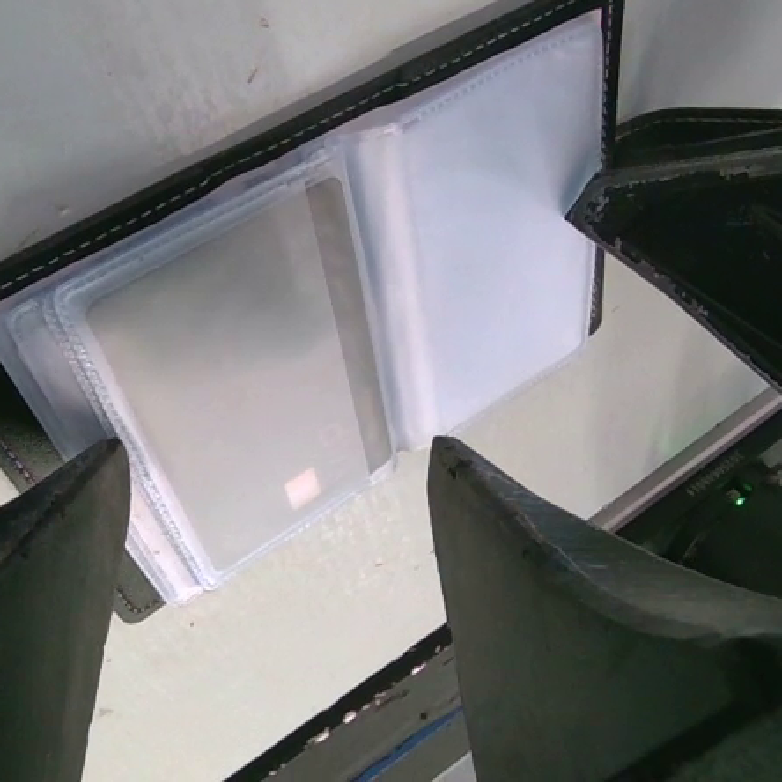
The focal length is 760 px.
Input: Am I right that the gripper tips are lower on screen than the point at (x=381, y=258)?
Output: Yes.
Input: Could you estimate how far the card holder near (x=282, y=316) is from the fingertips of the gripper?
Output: 2.9 cm.
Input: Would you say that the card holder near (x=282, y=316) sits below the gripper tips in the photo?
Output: No.
